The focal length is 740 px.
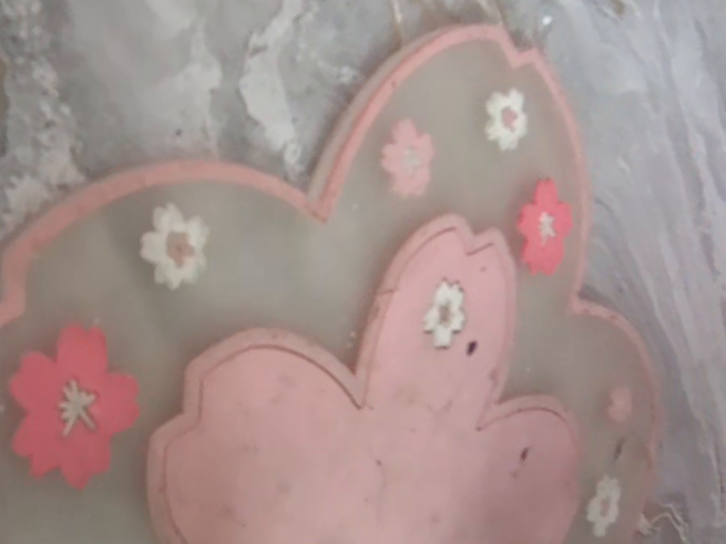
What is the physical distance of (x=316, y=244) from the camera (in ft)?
0.367

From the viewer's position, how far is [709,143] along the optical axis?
0.621ft

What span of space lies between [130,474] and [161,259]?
2.7cm

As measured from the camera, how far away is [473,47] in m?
0.132

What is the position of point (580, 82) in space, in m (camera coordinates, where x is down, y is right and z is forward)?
(-0.032, 0.037, 0.154)

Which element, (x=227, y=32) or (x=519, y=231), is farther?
(x=519, y=231)

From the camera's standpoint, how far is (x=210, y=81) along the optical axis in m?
0.097

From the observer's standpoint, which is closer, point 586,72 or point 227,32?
point 227,32

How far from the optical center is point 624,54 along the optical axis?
16.2 centimetres

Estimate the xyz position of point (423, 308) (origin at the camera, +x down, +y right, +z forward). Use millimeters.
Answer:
(6, 8, 129)

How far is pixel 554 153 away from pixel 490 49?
2.5 cm

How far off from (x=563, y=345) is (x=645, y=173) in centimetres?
4.0

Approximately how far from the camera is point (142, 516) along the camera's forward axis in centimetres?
9.6

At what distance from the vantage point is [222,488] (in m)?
0.104

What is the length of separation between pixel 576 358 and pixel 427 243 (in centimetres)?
5.0

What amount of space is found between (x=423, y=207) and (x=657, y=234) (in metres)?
0.074

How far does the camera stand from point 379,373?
0.405ft

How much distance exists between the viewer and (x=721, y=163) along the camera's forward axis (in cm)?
19.4

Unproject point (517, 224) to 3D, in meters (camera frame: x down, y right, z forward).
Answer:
(-0.008, 0.025, 0.143)

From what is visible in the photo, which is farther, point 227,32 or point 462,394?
point 462,394

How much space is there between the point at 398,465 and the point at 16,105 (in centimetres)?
8.2
